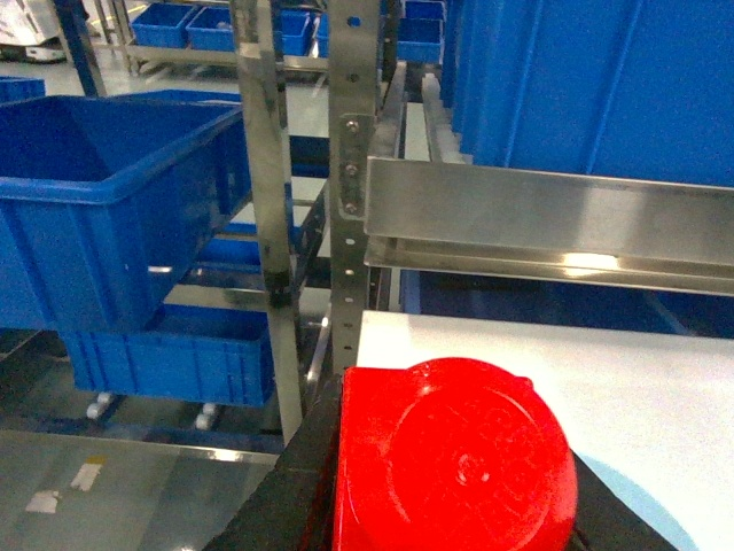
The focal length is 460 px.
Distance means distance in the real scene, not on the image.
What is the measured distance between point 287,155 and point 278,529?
49.1 centimetres

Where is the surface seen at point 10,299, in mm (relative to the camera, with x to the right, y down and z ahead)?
(-368, 13, 461)

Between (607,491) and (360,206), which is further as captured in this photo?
(360,206)

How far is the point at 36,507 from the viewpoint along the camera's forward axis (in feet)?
3.315

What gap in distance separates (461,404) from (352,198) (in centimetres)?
49.7

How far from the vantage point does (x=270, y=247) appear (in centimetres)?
54.5

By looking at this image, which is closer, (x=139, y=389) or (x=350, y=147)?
(x=350, y=147)

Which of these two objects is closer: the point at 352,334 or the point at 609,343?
the point at 609,343

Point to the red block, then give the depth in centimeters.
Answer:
[453,459], 6.4 centimeters

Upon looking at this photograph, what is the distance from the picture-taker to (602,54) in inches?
12.29

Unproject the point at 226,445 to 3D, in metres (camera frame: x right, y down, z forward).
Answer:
(-0.281, 0.303, 0.865)

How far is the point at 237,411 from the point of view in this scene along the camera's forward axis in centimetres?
107.6

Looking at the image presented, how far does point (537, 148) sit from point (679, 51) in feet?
0.346

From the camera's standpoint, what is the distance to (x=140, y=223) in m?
0.463

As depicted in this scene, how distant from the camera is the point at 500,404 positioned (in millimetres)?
64

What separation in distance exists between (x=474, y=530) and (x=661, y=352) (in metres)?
0.477

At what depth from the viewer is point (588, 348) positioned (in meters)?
0.455

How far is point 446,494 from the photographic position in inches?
2.43
